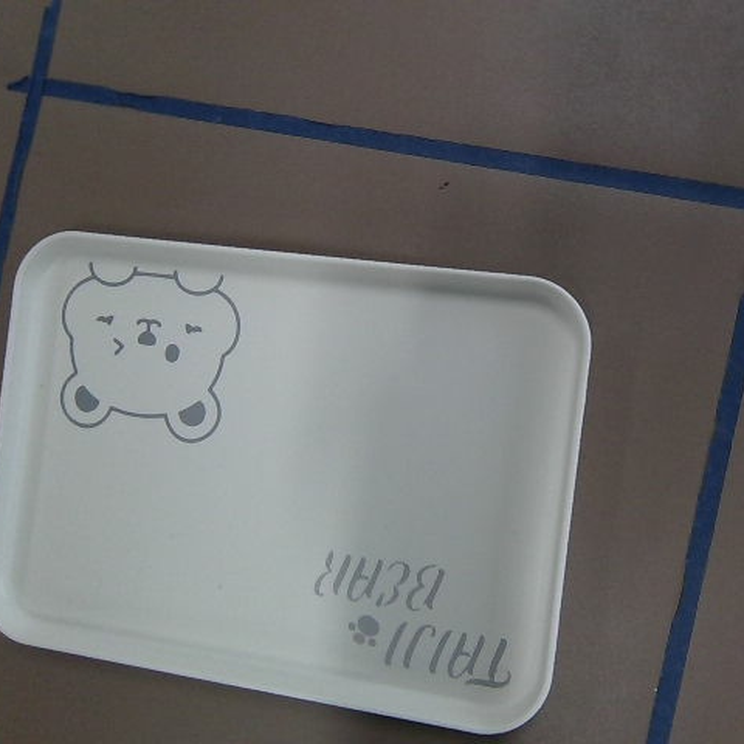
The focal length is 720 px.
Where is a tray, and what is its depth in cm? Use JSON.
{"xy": [282, 471], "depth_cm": 37.4}
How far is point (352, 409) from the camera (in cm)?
37.0
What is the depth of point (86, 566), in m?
0.387
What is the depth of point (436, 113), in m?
0.371
